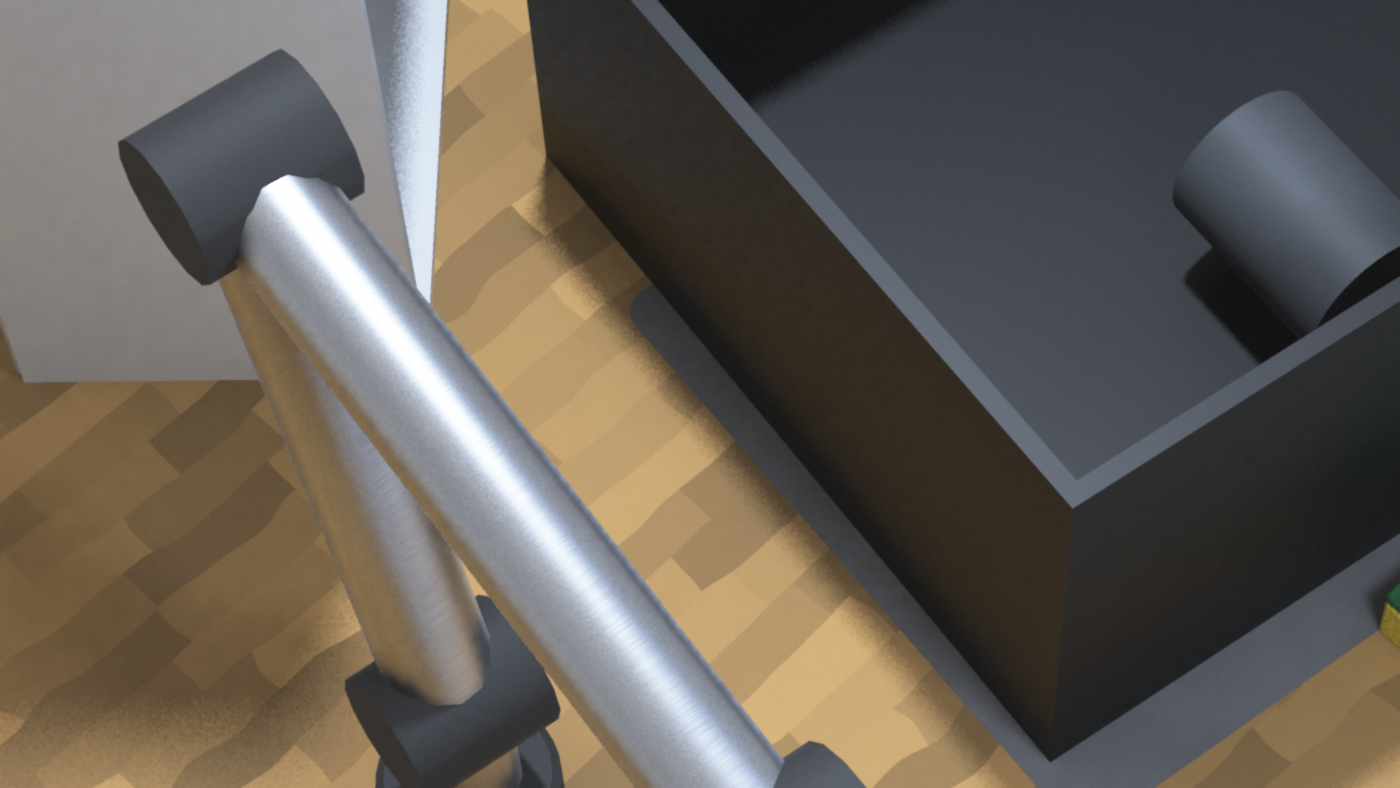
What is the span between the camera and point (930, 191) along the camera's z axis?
182.3 cm

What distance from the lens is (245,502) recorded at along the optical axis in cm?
175.1

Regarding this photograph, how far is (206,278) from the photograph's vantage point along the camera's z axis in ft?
4.49

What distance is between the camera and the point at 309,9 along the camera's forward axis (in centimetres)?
154.6

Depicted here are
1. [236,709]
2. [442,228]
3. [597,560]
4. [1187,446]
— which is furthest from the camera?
[442,228]

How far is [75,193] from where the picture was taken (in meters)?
1.66

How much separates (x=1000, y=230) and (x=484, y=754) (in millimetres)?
408

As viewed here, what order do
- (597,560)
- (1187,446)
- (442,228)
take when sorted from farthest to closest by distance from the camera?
(442,228) → (1187,446) → (597,560)

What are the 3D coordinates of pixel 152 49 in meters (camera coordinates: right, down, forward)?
(-0.224, -0.141, 1.569)

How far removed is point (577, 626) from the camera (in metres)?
1.31

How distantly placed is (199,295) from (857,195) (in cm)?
32.0

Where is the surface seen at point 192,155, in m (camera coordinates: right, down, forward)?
(-0.178, -0.084, 1.347)

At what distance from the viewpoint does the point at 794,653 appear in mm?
1699

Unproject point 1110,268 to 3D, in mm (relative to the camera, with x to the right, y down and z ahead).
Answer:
(192, -59, 1796)

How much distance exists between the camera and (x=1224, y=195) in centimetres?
171.8

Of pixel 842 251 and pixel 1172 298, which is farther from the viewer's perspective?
pixel 1172 298

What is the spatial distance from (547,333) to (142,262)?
20.0cm

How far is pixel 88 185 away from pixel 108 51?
0.10m

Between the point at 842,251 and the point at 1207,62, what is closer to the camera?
the point at 842,251

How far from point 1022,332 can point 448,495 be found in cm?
51.2

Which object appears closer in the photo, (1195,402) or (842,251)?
(842,251)

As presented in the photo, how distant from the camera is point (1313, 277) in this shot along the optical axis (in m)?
1.69

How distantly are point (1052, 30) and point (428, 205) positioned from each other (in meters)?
0.32
